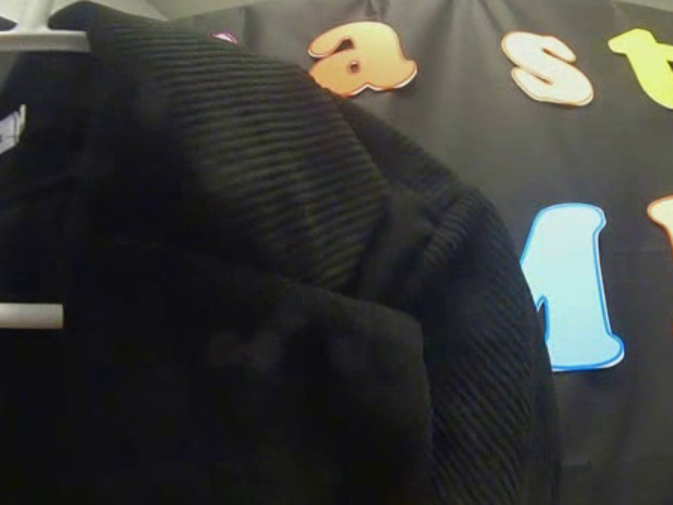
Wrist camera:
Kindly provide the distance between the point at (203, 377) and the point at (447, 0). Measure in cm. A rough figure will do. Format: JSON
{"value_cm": 120}
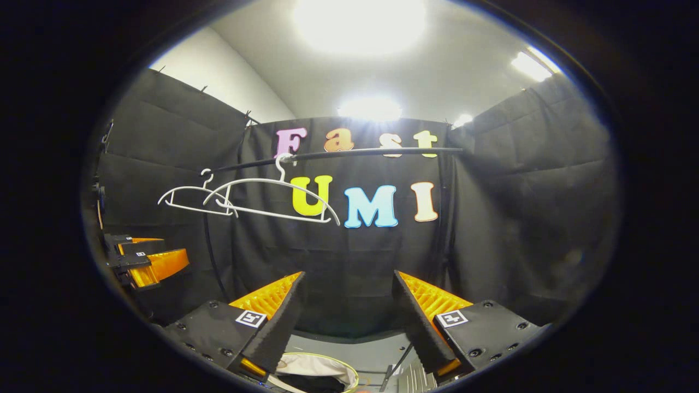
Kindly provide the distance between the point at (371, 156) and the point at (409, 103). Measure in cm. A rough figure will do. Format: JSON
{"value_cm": 218}
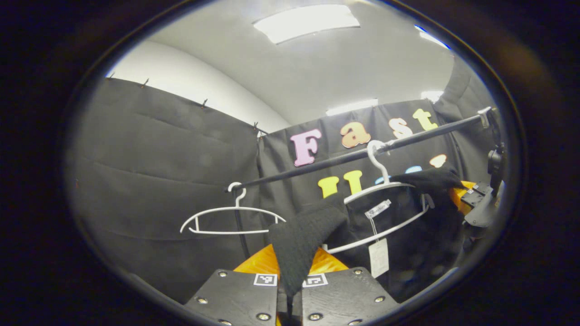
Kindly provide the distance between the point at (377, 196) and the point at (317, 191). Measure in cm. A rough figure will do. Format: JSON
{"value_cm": 84}
